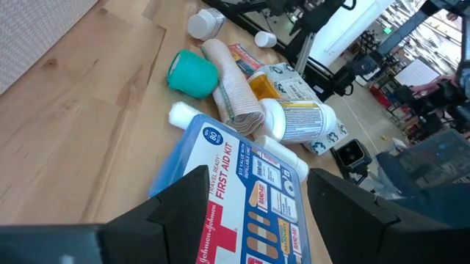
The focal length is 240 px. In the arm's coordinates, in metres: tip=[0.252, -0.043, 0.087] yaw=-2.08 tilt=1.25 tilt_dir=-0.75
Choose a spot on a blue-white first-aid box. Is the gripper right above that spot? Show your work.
Blue-white first-aid box: pixel (242, 198)
Going straight down, the gripper lands at: (158, 257)
Error right in the picture ~ 0.047 m
Error up in the picture ~ 0.046 m
Picture right, in the arm's axes = (cos(yaw), sin(yaw)) = (cos(-2.08), sin(-2.08)) = (-0.487, -0.873)
Picture up, in the arm's axes = (-sin(yaw), cos(yaw)) = (0.873, -0.487)
Move = error right * picture right + error up * picture up = 0.047 * (-0.487, -0.873) + 0.046 * (0.873, -0.487) = (0.017, -0.063) m
Goal = tip + move = (0.252, -0.043) + (0.017, -0.063) = (0.269, -0.106) m
Length of the move = sqrt(0.017**2 + (-0.063)**2) = 0.065 m
Lined up (within 0.02 m)? 0.065 >= 0.02, so no
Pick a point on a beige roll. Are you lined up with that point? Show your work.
Beige roll: pixel (234, 86)
Going straight down, the gripper lands at: (158, 257)
Error right in the picture ~ 0.045 m
Error up in the picture ~ 0.241 m
Picture right, in the arm's axes = (cos(yaw), sin(yaw)) = (cos(-2.08), sin(-2.08)) = (-0.487, -0.873)
Picture up, in the arm's axes = (-sin(yaw), cos(yaw)) = (0.873, -0.487)
Move = error right * picture right + error up * picture up = 0.045 * (-0.487, -0.873) + 0.241 * (0.873, -0.487) = (0.188, -0.157) m
Goal = tip + move = (0.252, -0.043) + (0.188, -0.157) = (0.440, -0.200) m
Length of the move = sqrt(0.188**2 + (-0.157)**2) = 0.245 m
Lined up (within 0.02 m)? 0.245 >= 0.02, so no
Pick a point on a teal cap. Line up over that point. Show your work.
Teal cap: pixel (192, 73)
Going straight down, the gripper lands at: (158, 257)
Error right in the picture ~ -0.017 m (measured parallel to the ground, though from here the point appears right of the landing spot)
Error up in the picture ~ 0.230 m
Picture right, in the arm's axes = (cos(yaw), sin(yaw)) = (cos(-2.08), sin(-2.08)) = (-0.487, -0.873)
Picture up, in the arm's axes = (-sin(yaw), cos(yaw)) = (0.873, -0.487)
Move = error right * picture right + error up * picture up = -0.017 * (-0.487, -0.873) + 0.230 * (0.873, -0.487) = (0.209, -0.097) m
Goal = tip + move = (0.252, -0.043) + (0.209, -0.097) = (0.461, -0.140) m
Length of the move = sqrt(0.209**2 + (-0.097)**2) = 0.230 m
Lined up to begin with (within 0.02 m)? 0.230 >= 0.02, so no
